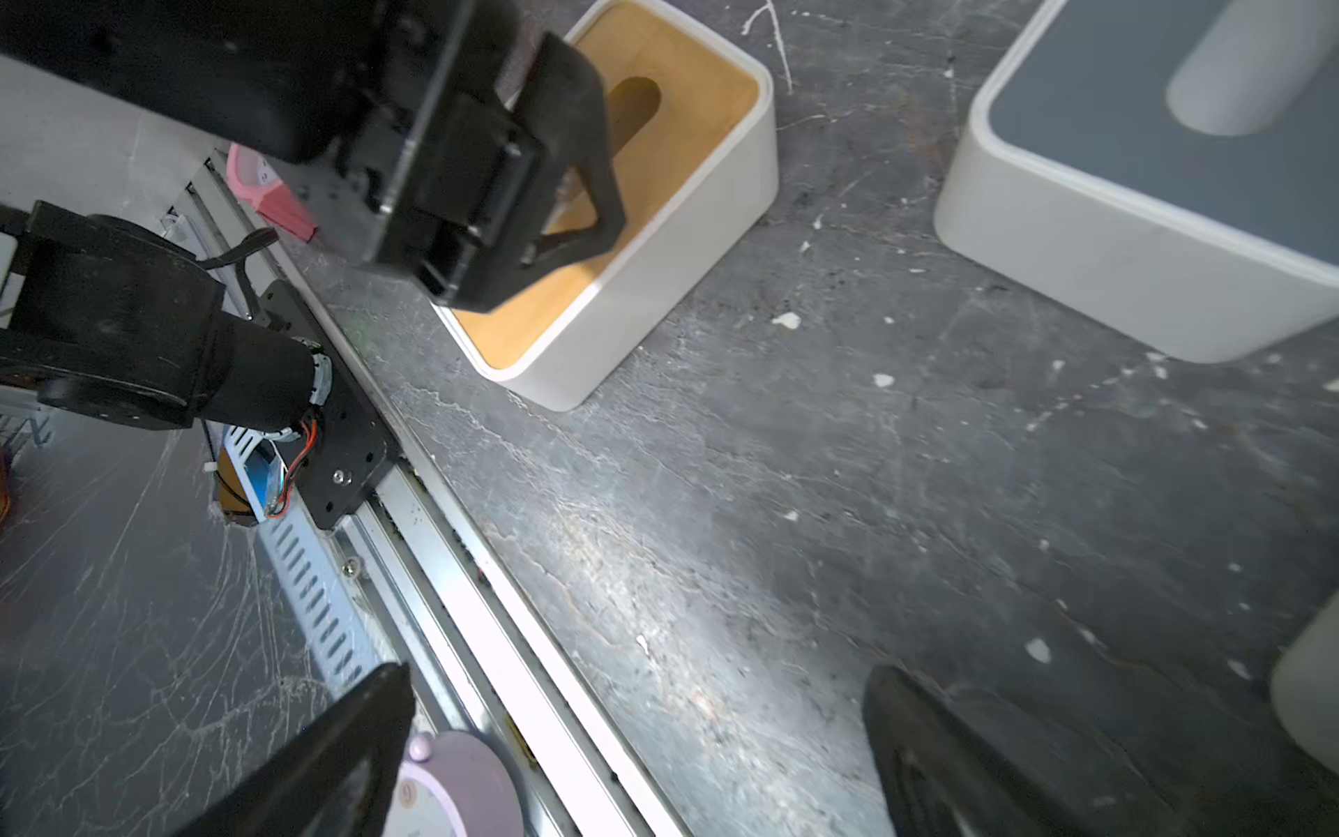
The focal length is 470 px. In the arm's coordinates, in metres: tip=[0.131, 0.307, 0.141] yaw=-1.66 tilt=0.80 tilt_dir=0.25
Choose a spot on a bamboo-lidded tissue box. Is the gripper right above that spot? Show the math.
Bamboo-lidded tissue box: pixel (685, 85)
Spot straight below the gripper: (742, 621)
Gap right in the image ~ -0.003 m
Gap up in the image ~ 0.213 m
Image right, in the arm's axes = (cos(yaw), sin(yaw)) = (cos(-1.66), sin(-1.66)) = (-0.089, -0.996)
Image up, in the arm's axes = (-sin(yaw), cos(yaw)) = (0.996, -0.089)
Move = gap right * image right + gap up * image up = -0.003 * (-0.089, -0.996) + 0.213 * (0.996, -0.089) = (0.212, -0.016) m
Target = tip + move = (0.131, 0.307) + (0.212, -0.016) = (0.343, 0.291) m
Distance to move = sqrt(0.212**2 + (-0.016)**2) = 0.213 m
Lined up (within 0.02 m)? 0.213 >= 0.02, so no
